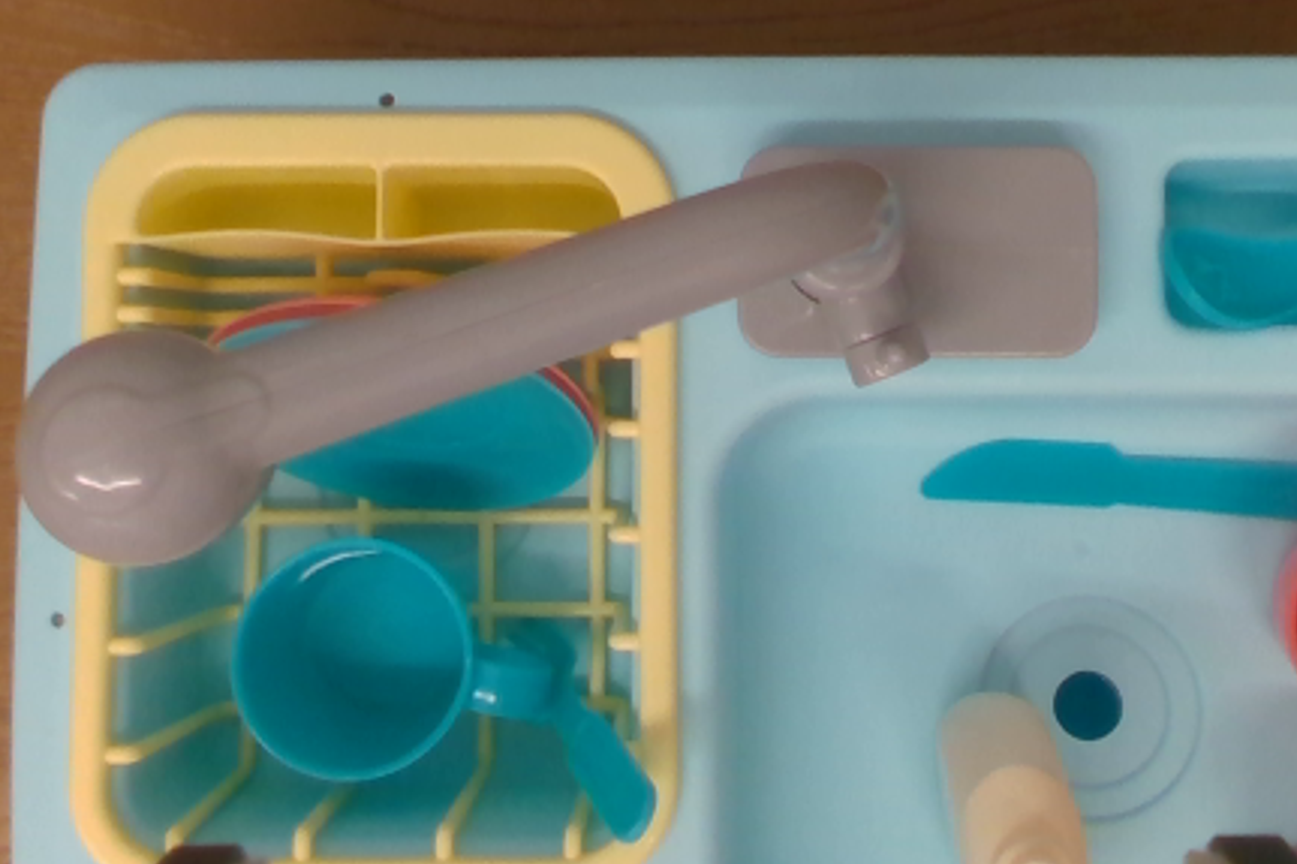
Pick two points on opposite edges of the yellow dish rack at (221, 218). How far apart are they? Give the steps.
Physical span ≈ 14.2 cm
Opposite edges: (75, 615), (677, 610)
Span in pixels = √((677 - 75)² + (615 - 610)²) = 602 px
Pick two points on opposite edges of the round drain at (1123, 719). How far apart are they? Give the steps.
Physical span ≈ 5.7 cm
Opposite edges: (1041, 608), (1171, 785)
Span in pixels = √((1171 - 1041)² + (785 - 608)²) = 220 px
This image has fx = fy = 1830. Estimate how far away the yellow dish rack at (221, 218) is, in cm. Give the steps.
Distance from the camera = focal length × physical span / span in pixels = 1830 × 14.2 / 602 = 43.2 cm
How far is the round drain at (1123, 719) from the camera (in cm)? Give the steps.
Distance from the camera = focal length × physical span / span in pixels = 1830 × 5.7 / 220 = 47.4 cm
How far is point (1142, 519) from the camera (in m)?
0.499
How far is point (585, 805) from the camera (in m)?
0.444
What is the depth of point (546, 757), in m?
0.487
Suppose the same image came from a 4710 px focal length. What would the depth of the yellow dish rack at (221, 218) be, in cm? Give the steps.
Distance from the camera = focal length × physical span / span in pixels = 4710 × 14.2 / 602 = 111.1 cm
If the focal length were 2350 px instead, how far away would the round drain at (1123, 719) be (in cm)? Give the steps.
Distance from the camera = focal length × physical span / span in pixels = 2350 × 5.7 / 220 = 60.9 cm
